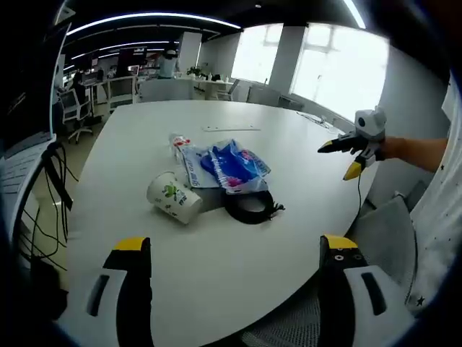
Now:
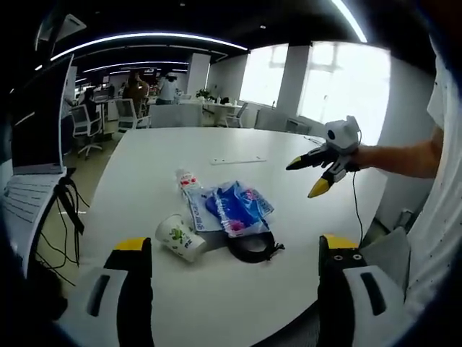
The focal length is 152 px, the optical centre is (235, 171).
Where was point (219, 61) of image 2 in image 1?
[211, 39]
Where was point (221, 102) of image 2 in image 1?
[213, 79]
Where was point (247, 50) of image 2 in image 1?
[241, 28]
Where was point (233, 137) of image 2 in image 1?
[226, 108]
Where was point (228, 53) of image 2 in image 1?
[220, 32]
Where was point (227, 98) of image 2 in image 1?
[219, 75]
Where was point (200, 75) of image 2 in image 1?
[191, 53]
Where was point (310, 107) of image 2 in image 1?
[303, 86]
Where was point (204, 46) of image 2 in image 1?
[196, 25]
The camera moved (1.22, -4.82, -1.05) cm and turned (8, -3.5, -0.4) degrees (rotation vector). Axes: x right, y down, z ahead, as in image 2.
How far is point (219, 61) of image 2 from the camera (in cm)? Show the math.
Match in image 1: (211, 39)
Lens distortion: too large to triangulate
Depth by eye ≈ 540.7 cm
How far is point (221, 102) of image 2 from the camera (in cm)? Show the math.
Match in image 1: (213, 79)
Lens distortion: too large to triangulate
Depth by eye ≈ 355.1 cm
